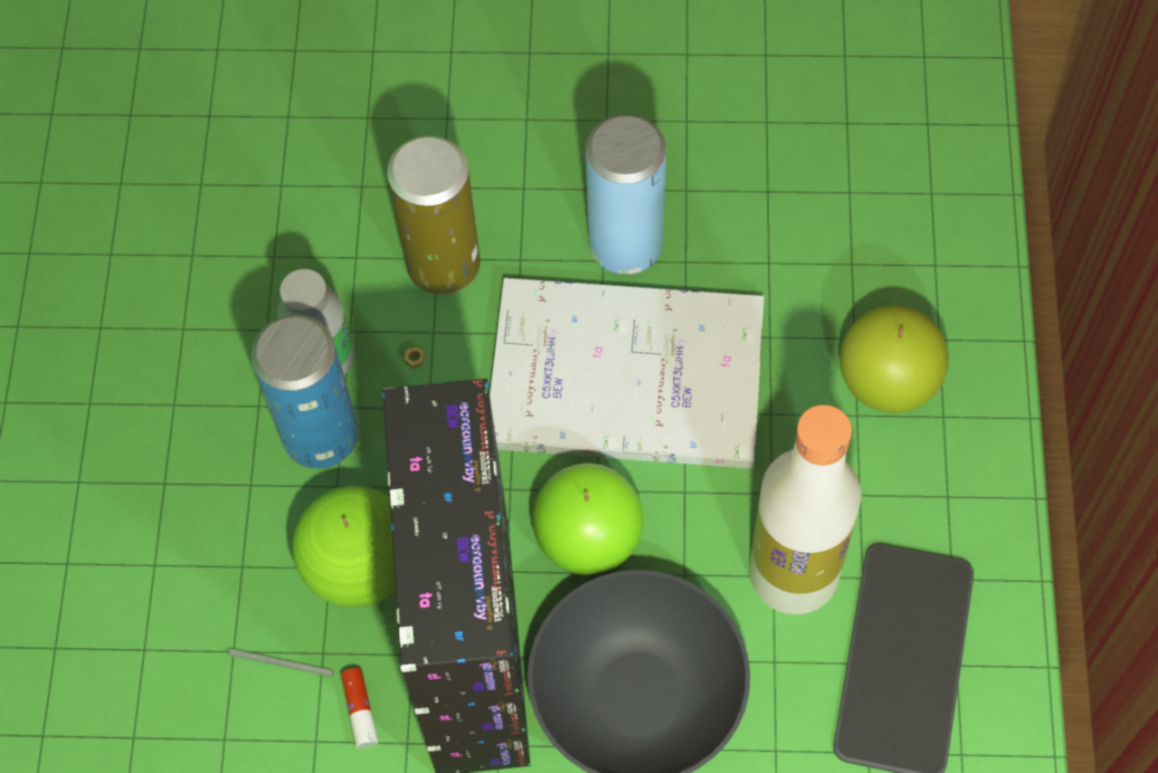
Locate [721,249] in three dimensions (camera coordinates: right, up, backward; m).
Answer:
(0.102, 0.098, -1.465)

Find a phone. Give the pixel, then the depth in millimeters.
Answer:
(904, 661), 1324 millimeters

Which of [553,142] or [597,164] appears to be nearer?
[597,164]

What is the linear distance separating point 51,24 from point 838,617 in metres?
0.74

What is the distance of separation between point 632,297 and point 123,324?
361 mm

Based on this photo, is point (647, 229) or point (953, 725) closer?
point (953, 725)

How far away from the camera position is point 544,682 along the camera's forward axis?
130.0 cm

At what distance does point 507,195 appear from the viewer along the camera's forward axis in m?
1.49

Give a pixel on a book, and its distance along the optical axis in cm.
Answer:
(627, 373), 141.0 cm

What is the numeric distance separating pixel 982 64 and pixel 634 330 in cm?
34.6

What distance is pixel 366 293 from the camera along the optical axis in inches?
57.32

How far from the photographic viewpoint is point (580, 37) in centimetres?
154.5

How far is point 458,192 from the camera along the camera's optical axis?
52.75 inches

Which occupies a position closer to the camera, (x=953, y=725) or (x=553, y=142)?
(x=953, y=725)

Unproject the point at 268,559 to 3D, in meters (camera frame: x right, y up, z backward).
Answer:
(-0.208, -0.116, -1.372)

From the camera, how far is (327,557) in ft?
4.26

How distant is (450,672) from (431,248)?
1.217ft

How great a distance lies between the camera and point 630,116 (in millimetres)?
1357

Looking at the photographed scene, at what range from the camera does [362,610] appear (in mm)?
1355
